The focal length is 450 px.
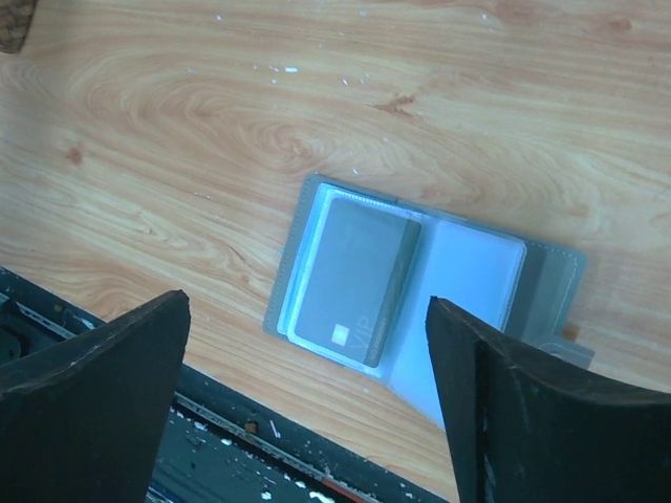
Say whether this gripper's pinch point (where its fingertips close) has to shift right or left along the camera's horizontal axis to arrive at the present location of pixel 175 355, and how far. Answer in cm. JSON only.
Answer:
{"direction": "left", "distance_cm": 3.7}

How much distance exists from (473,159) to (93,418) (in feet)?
0.70

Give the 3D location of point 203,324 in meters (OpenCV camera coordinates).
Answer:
(-0.091, 0.050, 0.309)

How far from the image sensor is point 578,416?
0.185ft

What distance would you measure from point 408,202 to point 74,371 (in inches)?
7.87

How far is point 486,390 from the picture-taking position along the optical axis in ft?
0.29

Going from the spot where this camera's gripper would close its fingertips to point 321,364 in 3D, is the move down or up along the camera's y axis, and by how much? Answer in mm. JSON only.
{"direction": "down", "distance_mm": 52}

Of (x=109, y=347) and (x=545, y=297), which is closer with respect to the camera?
(x=109, y=347)

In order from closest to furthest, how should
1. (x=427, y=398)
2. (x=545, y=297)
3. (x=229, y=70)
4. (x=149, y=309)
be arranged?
(x=149, y=309) → (x=545, y=297) → (x=427, y=398) → (x=229, y=70)

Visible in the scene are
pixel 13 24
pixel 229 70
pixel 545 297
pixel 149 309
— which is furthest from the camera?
pixel 13 24

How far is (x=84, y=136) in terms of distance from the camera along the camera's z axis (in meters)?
0.35

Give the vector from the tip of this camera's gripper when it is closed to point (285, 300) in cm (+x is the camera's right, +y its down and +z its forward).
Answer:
(-2.1, 1.2, 12.5)

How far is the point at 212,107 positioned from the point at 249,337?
158 mm

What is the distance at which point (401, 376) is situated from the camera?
0.24 meters

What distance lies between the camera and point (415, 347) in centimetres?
23.7

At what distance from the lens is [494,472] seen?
0.274 ft

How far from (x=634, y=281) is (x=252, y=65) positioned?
0.823 ft

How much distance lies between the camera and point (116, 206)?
33.7 cm

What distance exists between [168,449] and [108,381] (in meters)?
0.27

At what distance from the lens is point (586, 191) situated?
223 mm

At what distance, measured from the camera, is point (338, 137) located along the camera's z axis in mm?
271

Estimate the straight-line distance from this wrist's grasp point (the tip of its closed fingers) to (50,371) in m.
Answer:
0.08

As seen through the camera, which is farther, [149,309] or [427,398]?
[427,398]

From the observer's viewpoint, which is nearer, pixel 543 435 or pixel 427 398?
pixel 543 435

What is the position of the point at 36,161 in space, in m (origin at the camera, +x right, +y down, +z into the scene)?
(-0.253, -0.076, 0.371)

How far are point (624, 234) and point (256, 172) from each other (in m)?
0.21

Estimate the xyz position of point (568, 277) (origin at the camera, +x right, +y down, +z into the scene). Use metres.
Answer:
(0.106, 0.012, 0.206)
